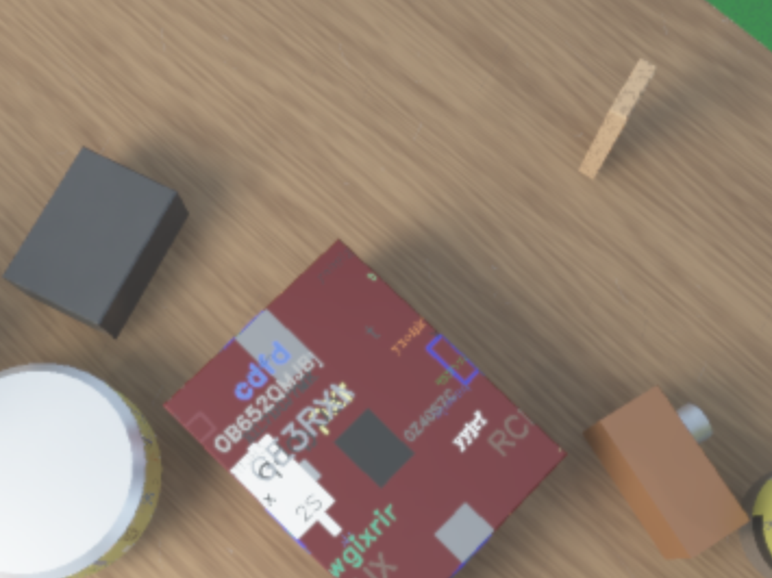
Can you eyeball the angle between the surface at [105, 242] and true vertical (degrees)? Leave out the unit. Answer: 90
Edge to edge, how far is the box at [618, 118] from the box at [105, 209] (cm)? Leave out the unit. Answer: 17.6
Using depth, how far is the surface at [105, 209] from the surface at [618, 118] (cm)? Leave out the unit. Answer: 21.1
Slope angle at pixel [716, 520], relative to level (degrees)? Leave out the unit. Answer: 0
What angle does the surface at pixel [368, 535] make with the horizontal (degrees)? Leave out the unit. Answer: 0
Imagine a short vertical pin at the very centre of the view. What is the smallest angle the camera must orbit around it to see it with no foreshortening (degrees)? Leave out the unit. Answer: 73
